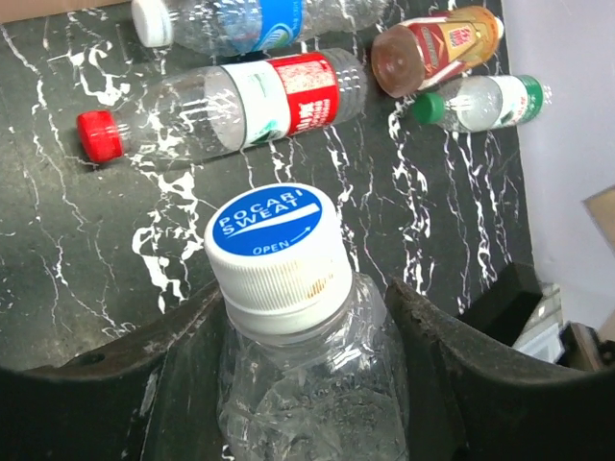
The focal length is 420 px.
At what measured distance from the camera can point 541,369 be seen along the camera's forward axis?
0.068 metres

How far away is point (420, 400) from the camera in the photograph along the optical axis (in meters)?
0.097

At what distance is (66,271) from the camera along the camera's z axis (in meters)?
0.293

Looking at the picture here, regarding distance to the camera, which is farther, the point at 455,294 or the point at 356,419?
the point at 455,294

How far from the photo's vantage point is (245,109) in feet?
0.972

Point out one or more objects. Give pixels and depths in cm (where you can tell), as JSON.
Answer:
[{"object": "clear crumpled plastic bottle", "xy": [315, 384]}, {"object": "red-label bottle", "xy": [237, 101], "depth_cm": 29.2}]

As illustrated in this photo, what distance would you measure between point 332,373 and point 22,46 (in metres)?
0.301

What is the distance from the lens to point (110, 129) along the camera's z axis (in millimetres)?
265

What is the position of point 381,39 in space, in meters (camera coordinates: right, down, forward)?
(0.075, -0.192, 0.417)

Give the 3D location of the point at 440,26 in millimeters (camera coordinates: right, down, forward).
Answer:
(130, -200, 401)

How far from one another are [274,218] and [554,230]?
633 millimetres

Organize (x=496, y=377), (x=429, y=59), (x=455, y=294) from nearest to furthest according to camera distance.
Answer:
(x=496, y=377) < (x=429, y=59) < (x=455, y=294)

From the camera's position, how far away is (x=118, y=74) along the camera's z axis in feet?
1.013

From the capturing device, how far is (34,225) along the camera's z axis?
282mm

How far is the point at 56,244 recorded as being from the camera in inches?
11.39

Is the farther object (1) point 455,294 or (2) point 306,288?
(1) point 455,294

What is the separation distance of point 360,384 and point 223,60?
1.030ft

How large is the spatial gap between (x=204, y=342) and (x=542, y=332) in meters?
0.679
